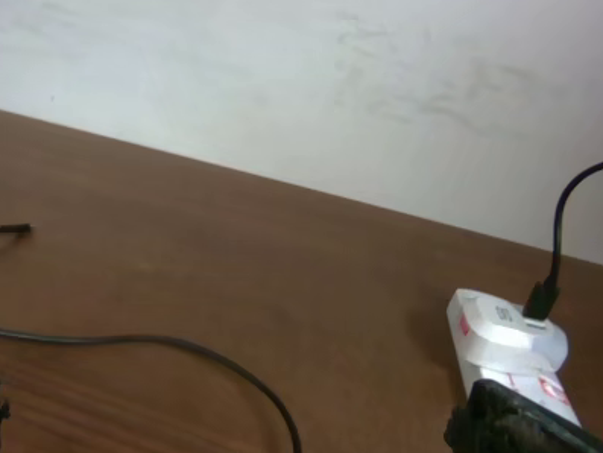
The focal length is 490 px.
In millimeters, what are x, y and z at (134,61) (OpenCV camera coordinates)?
(-203, -201, 574)

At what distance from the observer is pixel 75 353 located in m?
0.307

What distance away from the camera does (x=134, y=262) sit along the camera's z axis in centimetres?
41.0

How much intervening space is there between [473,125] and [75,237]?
447 mm

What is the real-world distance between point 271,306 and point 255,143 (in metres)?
0.268

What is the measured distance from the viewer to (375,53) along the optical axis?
55.7 cm

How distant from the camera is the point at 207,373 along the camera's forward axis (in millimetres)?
327

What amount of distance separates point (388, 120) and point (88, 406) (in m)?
0.449

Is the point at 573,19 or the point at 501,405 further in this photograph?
the point at 573,19

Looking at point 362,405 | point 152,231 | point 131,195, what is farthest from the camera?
point 131,195

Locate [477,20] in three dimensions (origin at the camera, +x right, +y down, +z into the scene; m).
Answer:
(0.180, -0.214, 0.536)

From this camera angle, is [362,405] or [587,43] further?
[587,43]

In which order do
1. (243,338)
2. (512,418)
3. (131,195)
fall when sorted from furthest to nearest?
(131,195) > (243,338) > (512,418)

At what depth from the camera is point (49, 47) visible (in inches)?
22.51

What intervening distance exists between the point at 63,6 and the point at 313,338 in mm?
483

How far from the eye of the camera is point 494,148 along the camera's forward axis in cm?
59.9

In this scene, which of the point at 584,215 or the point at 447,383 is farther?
the point at 584,215

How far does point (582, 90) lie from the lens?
56.4 centimetres

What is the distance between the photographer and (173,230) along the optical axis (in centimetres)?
47.1

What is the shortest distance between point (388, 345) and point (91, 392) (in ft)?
0.749

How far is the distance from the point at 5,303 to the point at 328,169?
0.405 m

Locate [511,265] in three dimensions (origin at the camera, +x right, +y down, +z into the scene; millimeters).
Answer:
(233, 43, 594)

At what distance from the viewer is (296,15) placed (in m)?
0.543
